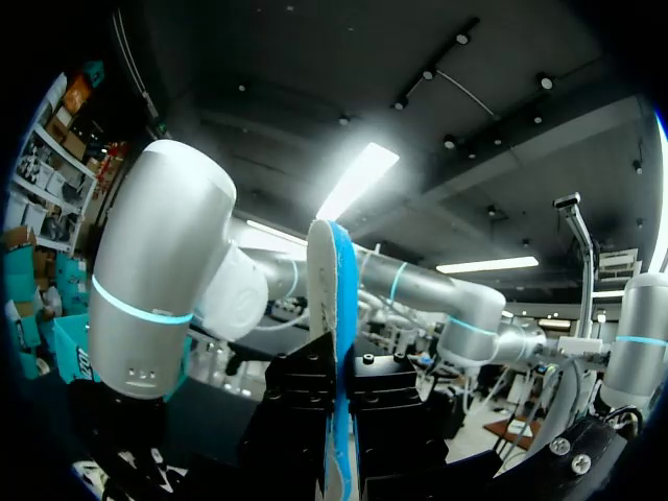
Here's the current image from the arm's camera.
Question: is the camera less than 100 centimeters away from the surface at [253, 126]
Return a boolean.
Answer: false

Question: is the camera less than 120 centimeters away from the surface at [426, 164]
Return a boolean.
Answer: false

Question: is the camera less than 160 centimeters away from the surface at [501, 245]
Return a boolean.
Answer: false

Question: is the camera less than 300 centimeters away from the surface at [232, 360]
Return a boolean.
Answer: true

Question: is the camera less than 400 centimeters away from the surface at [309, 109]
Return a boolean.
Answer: true

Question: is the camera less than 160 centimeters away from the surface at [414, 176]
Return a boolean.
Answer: false

